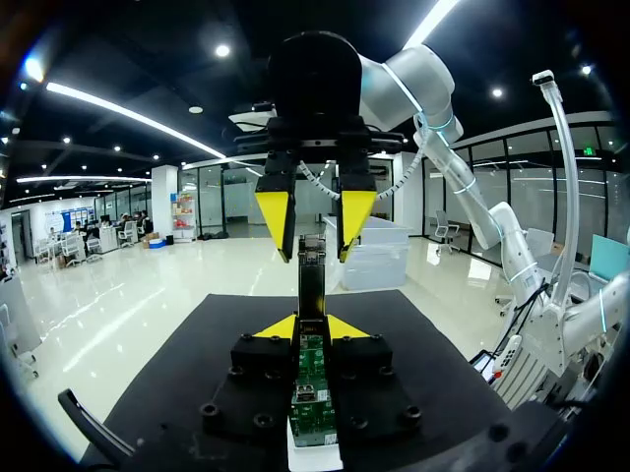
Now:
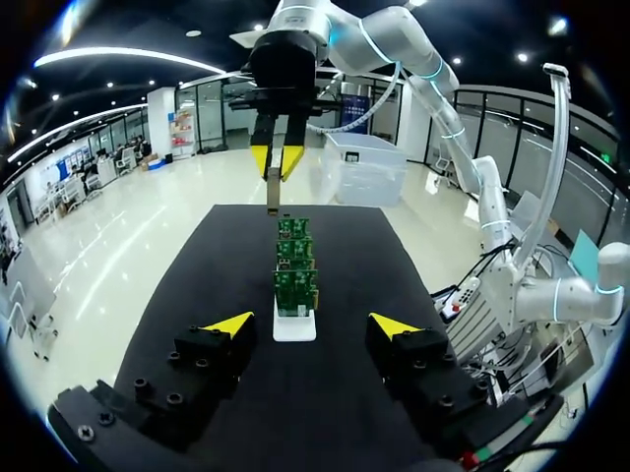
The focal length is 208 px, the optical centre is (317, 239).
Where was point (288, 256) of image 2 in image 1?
[307, 371]
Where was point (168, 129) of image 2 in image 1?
[170, 209]
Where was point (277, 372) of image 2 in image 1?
out of view
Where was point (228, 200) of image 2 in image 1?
[226, 289]
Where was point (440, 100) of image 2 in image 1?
[448, 152]
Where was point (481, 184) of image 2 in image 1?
[502, 234]
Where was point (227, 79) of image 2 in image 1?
[227, 164]
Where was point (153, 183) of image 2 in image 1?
[153, 262]
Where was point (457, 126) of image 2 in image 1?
[468, 176]
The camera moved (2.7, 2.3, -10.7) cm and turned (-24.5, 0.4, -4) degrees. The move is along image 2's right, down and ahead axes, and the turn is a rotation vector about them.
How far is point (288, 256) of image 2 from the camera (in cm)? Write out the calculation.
In image 1: (307, 371)
Lens distortion: too large to triangulate
Estimated depth ≈ 37.1 cm
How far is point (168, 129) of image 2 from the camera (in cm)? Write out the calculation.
In image 1: (170, 209)
Lens distortion: too large to triangulate
Estimated depth ≈ 407.6 cm
